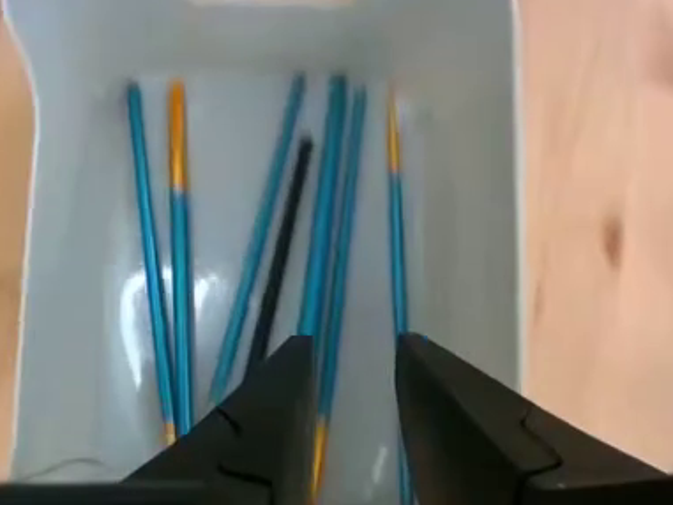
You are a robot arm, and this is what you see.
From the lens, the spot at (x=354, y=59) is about 0.226 m away.
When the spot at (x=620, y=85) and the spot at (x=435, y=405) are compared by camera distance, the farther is the spot at (x=620, y=85).
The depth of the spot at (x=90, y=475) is 0.205 m.
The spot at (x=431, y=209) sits 0.228 m from the camera.
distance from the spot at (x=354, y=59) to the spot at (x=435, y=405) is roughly 0.174 m
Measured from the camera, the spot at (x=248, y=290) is 0.217 m away.
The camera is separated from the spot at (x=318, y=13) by 0.218 m.
